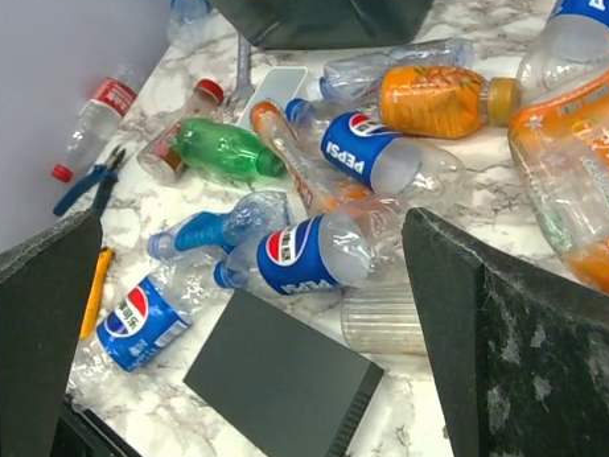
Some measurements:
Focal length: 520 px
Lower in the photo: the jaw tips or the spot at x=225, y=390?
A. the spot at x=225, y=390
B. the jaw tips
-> A
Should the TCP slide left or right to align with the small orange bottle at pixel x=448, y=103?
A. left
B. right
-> B
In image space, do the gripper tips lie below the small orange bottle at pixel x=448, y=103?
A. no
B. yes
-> B
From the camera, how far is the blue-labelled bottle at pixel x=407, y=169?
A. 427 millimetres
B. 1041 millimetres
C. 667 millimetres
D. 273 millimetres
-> A
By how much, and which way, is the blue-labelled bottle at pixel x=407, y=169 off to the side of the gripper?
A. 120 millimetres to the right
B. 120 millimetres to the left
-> A
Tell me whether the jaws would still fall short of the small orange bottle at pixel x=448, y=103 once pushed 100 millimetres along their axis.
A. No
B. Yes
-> B
